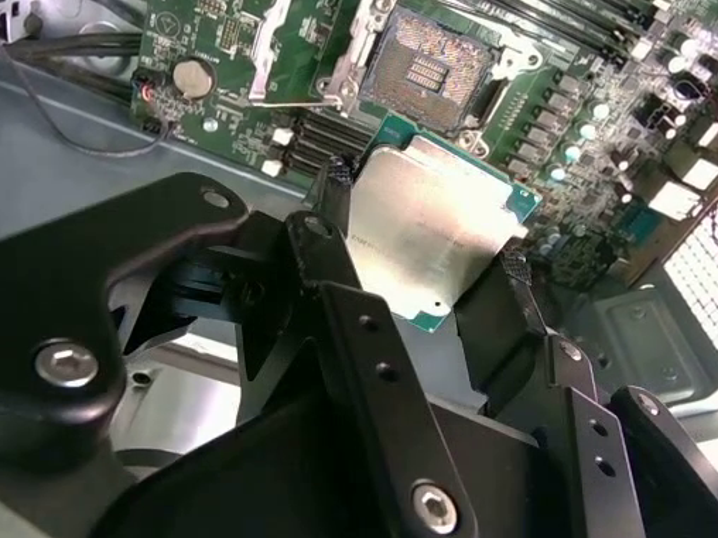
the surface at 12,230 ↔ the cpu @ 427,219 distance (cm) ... 17.2
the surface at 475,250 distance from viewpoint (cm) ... 14.8
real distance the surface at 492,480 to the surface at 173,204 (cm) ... 6.8
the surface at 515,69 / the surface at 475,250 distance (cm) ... 17.3
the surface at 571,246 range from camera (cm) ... 35.0
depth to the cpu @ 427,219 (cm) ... 14.5
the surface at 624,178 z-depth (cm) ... 31.9
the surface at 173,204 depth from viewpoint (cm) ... 9.7
